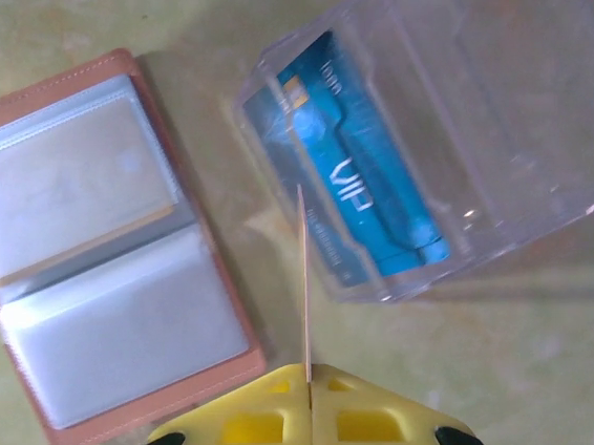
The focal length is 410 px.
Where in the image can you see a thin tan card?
[305, 288]

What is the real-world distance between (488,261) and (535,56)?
3.99 inches

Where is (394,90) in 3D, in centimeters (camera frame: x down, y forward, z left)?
(-4.9, 15.2, -3.6)

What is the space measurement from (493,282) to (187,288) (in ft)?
0.475

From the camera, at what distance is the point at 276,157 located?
17.7 centimetres

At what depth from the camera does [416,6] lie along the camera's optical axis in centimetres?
15.6

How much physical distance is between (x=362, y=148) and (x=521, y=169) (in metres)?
0.088

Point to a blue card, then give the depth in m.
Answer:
[352, 183], 0.157 m

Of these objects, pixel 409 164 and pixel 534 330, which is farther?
pixel 534 330

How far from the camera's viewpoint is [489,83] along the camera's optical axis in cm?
19.0

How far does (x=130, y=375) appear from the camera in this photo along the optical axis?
181 millimetres

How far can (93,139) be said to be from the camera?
17.7 centimetres

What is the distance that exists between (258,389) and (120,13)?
0.184 m

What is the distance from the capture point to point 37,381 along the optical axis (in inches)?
7.07

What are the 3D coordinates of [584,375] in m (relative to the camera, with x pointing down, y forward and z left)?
(0.076, 0.199, -0.143)

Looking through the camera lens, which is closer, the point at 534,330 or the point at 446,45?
the point at 446,45

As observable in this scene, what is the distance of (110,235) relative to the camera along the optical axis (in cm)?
17.7

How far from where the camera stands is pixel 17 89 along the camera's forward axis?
0.614 ft

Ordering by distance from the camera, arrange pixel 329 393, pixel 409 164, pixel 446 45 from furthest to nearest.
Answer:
pixel 446 45, pixel 409 164, pixel 329 393
